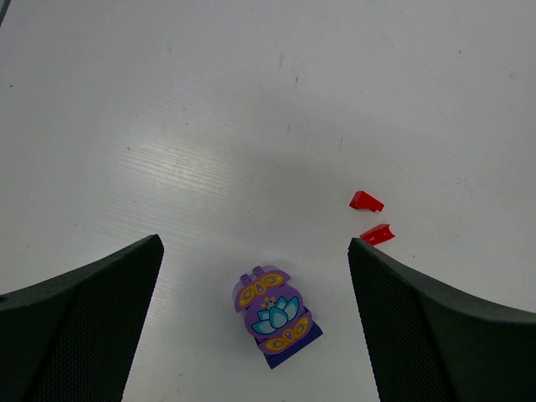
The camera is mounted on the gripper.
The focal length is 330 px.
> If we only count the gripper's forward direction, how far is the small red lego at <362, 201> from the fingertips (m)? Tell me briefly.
Still 0.156m.
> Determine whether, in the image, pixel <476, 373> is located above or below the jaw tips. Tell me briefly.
In the image, pixel <476, 373> is below the jaw tips.
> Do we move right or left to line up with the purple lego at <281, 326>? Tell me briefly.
The answer is right.
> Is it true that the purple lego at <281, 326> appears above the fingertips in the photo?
No.
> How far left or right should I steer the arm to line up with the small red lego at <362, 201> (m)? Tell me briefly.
Around 0.111m to the right.
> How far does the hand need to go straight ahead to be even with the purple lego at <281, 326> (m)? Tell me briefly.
0.032m along the approach axis.
